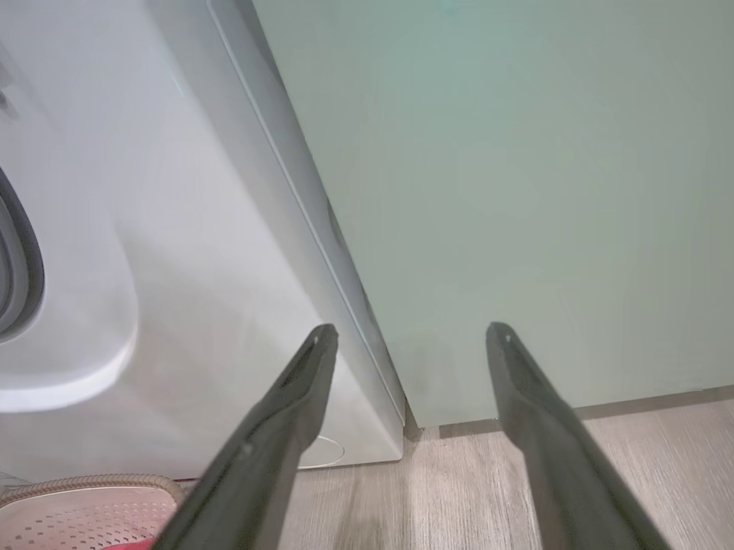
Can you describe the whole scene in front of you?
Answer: A white front-loading appliance, which looks like a washing machine, stands on the left beside a plain pale green panel. The floor has a light wood look, and part of a perforated basket shows in the bottom left corner. My two dark gripper fingers reach in from below.
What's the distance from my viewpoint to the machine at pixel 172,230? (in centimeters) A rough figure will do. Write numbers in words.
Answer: Twenty-three centimetres
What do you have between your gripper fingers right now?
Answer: My gripper is open and isn't holding anything.
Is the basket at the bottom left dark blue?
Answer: No, it's pale pink.
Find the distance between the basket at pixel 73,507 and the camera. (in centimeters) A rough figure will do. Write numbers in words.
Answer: Forty-three centimetres
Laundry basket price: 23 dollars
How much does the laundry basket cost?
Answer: 23 dollars
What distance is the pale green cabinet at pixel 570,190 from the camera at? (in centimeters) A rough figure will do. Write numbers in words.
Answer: Twenty-one centimetres
